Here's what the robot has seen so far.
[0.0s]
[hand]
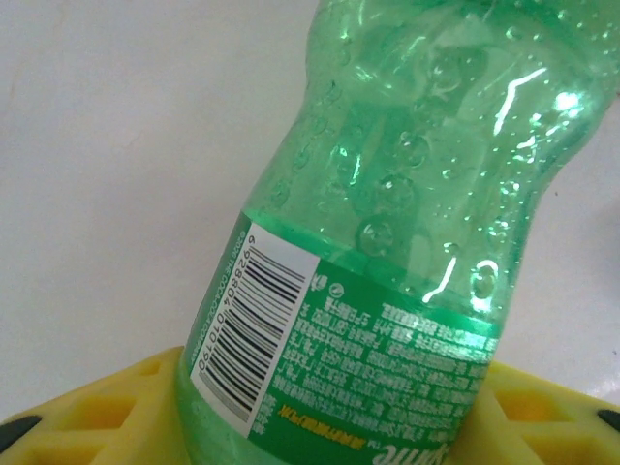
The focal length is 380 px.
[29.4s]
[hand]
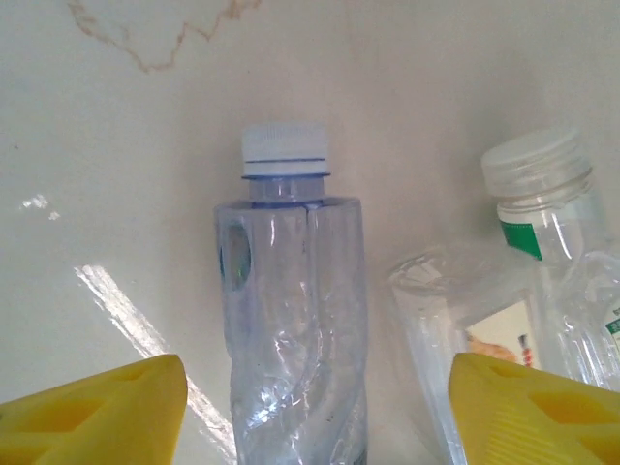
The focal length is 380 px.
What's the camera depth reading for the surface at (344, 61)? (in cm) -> 16.8 centimeters
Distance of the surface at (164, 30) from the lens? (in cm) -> 15.0 centimeters
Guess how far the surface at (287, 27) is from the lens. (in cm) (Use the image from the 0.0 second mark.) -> 12.2 centimeters
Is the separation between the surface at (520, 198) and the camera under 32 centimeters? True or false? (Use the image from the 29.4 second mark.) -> true
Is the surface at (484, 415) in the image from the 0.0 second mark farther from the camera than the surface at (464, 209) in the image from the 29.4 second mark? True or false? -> false
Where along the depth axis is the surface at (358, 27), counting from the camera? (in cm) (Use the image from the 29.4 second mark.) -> 16.8 centimeters
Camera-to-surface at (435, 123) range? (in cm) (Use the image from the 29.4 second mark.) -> 18.2 centimeters
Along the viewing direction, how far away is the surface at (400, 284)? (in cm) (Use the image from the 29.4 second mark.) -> 18.7 centimeters
